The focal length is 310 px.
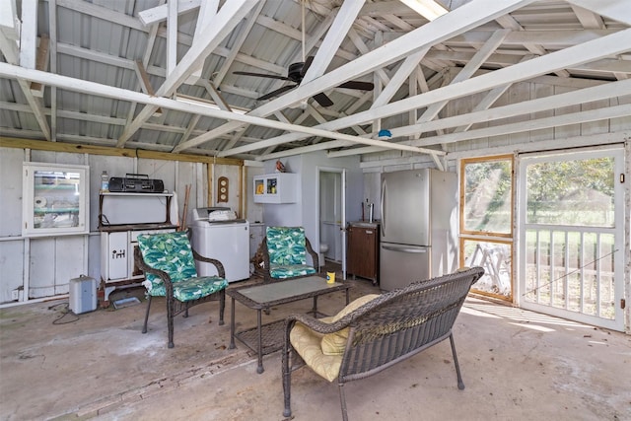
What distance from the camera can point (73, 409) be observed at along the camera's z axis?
2023 millimetres

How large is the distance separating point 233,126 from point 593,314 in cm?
461

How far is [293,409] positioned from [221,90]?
3597mm

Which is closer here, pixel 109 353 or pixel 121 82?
pixel 109 353

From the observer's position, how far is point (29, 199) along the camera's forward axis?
12.6 feet

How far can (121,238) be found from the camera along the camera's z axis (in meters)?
4.22

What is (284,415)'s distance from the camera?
1.96 m

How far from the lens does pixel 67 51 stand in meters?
2.90

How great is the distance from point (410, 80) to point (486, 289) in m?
3.11

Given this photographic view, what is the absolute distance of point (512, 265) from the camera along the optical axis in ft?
13.5

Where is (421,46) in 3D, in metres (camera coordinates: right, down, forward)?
(0.61, -0.95, 1.77)

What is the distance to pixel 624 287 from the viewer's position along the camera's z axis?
10.8ft

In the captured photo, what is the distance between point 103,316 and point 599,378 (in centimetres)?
492

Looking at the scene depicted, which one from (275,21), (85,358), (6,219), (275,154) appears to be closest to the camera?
(85,358)

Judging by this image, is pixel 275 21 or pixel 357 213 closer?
pixel 275 21

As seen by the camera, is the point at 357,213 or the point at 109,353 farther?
the point at 357,213

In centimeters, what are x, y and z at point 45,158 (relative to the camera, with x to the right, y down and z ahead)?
(-381, -74, 432)

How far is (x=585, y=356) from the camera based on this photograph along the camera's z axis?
109 inches

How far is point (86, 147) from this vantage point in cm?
452

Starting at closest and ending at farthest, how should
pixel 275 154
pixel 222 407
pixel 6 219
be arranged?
pixel 222 407
pixel 6 219
pixel 275 154

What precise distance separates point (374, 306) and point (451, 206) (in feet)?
11.8

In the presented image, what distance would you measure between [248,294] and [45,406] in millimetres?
1526

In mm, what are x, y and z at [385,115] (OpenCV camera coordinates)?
(658, -896, 2900)
